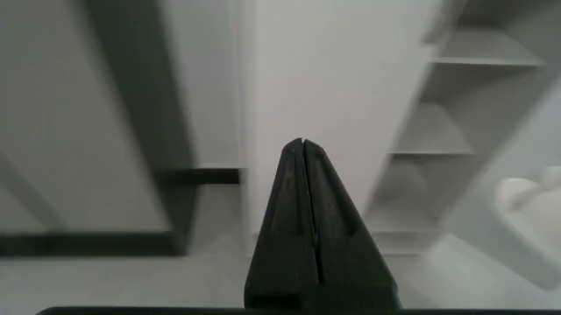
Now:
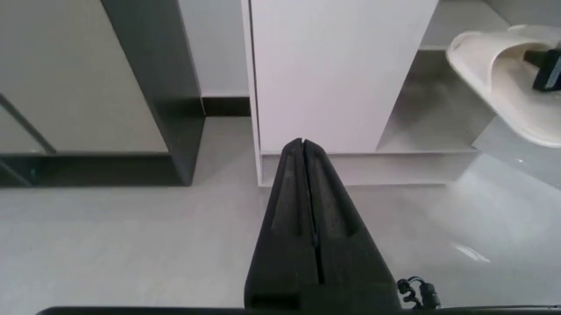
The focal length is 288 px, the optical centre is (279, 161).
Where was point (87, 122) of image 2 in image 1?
[98, 205]
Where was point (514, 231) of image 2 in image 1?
[478, 301]
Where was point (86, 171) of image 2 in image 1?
[88, 239]
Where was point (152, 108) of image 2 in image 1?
[157, 195]
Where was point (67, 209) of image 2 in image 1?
[68, 278]
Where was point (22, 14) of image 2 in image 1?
[61, 133]
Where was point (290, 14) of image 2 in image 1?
[276, 136]
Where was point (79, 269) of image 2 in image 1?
out of view
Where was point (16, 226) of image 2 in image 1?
[16, 296]
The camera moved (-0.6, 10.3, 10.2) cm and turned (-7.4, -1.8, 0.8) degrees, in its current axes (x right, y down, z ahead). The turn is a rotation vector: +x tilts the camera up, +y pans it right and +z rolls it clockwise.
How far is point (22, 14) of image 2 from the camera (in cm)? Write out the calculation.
In image 1: (61, 133)
Lens distortion: small
Corrected for the turn = (61, 133) rotated by (7.4, 1.8, -0.8) degrees = (70, 99)
Parallax in y = 99 - 14 = 85 px
Pixels from centre = 99 - 161 = -62 px
Depth = (focal length * move down - pixels from centre * move ahead) / parallax = (288 * 10.3 - (-62) * 10.2) / 85 = (2966.4 - (-632.4)) / 85 = 3598.8 / 85 = 42.3 cm
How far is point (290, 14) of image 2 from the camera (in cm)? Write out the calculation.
In image 1: (276, 136)
Lens distortion: small
Corrected for the turn = (276, 136) rotated by (7.4, 1.8, -0.8) degrees = (284, 98)
Parallax in y = 98 - 14 = 84 px
Pixels from centre = 98 - 161 = -63 px
Depth = (focal length * move down - pixels from centre * move ahead) / parallax = (288 * 10.3 - (-63) * 10.2) / 84 = (2966.4 - (-642.6)) / 84 = 3609 / 84 = 43.0 cm
